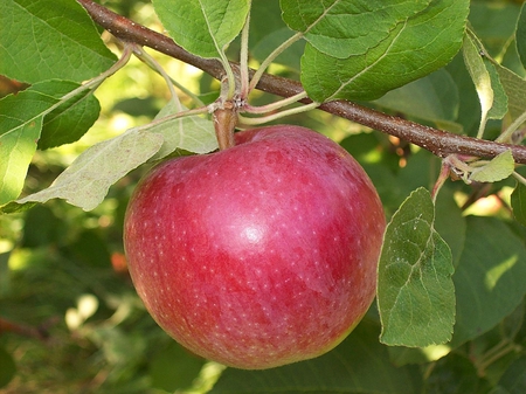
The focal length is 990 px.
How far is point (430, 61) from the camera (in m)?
0.294
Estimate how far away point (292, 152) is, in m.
0.296
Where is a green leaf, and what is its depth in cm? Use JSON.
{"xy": [415, 277], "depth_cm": 28.2}
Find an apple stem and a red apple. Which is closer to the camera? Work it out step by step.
Apple stem: at (225, 125), depth ≈ 31.2 cm
Red apple: at (257, 248), depth ≈ 28.4 cm
Depths: 28.4 < 31.2
Closer: red apple
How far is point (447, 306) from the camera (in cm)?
28.5
